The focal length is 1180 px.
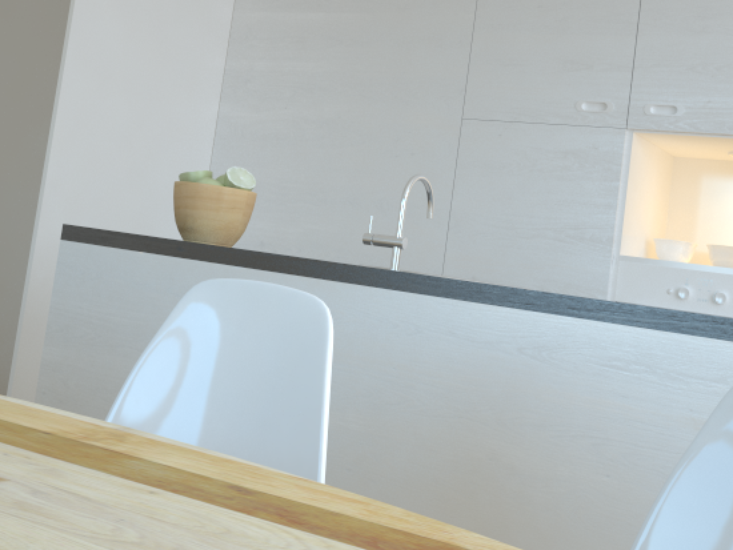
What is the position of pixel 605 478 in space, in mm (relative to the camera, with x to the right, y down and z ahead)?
(425, 361, 2236)

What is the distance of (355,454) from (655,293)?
1875mm

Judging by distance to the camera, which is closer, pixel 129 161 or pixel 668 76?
pixel 668 76

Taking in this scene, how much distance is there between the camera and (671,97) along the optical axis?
4030mm

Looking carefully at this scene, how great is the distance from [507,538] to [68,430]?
1.25 meters

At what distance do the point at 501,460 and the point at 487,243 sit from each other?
2.03 metres

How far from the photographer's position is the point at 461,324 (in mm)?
2380

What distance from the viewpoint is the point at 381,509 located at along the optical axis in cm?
111

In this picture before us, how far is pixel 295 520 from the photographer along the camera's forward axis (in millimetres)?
1000

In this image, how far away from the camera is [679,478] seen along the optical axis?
142cm

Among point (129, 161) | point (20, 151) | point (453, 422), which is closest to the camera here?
point (453, 422)

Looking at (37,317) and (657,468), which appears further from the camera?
(37,317)

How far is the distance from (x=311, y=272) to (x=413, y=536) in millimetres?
1551

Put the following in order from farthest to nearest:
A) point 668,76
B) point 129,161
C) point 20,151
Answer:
point 20,151 > point 129,161 > point 668,76

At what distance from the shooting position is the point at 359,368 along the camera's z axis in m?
2.48

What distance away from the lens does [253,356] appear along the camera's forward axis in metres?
1.76

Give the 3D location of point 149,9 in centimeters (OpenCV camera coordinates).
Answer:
(-83, -101, 440)

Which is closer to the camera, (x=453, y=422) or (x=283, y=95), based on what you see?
(x=453, y=422)

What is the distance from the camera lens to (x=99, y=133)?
424 centimetres

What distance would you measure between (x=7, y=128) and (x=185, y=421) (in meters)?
4.24

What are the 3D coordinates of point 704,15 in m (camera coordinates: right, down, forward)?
(1.12, -0.87, 3.99)

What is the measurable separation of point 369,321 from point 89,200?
2.07m

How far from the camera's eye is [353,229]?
455 centimetres
